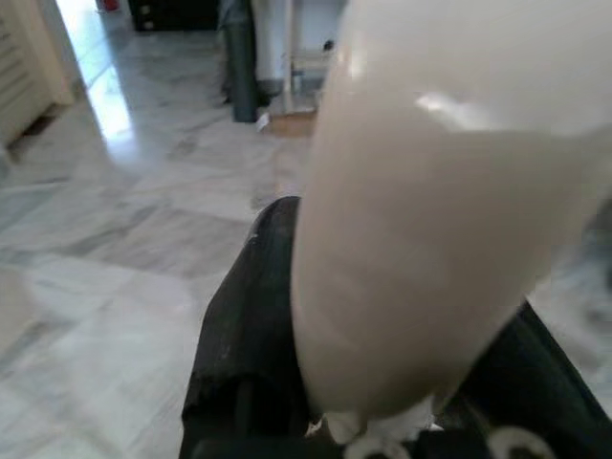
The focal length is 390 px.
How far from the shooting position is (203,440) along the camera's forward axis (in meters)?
0.066

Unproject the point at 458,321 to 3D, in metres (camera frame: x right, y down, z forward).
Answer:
(0.026, 0.017, 0.067)

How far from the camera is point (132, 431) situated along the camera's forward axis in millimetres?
787

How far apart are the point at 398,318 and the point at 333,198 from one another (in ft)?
0.077

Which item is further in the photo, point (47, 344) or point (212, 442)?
point (47, 344)

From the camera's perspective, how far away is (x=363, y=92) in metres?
0.059

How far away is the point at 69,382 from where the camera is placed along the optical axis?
85.7cm

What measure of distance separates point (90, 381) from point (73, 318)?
0.644 feet

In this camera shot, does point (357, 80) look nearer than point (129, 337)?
Yes

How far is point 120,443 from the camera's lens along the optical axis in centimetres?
77.2

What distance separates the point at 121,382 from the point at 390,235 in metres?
0.966

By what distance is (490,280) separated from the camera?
2.48 inches

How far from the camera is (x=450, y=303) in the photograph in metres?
0.065

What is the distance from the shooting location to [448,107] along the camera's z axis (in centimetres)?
5.5

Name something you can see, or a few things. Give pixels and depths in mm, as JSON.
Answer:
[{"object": "thick cream handle", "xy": [430, 192], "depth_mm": 56}]

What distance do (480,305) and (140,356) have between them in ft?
3.216

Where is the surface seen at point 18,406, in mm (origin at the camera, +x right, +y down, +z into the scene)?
(-614, 384, 822)
